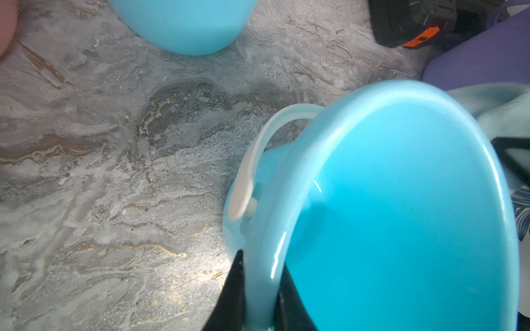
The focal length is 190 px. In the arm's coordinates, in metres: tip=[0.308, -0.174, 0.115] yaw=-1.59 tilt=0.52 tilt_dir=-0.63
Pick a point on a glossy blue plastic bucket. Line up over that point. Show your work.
Glossy blue plastic bucket: pixel (188, 26)
Where the gripper would land: (227, 198)
Error right in the picture ≈ -0.037 m
Error up in the picture ≈ 0.158 m
Picture right, in the arm's axes = (cos(yaw), sin(yaw)) = (cos(-1.59), sin(-1.59)) = (-0.019, -1.000)
Picture up, in the arm's axes = (-sin(yaw), cos(yaw)) = (1.000, -0.019)
Move = error right × picture right + error up × picture up = -0.037 × (-0.019, -1.000) + 0.158 × (1.000, -0.019) = (0.159, 0.034) m
Target = tip + move = (0.308, -0.174) + (0.159, 0.034) = (0.467, -0.140) m
Length of the move = √(0.159² + 0.034²) = 0.163 m
Lined up to begin with (within 0.02 m)? 0.163 ≥ 0.02, so no
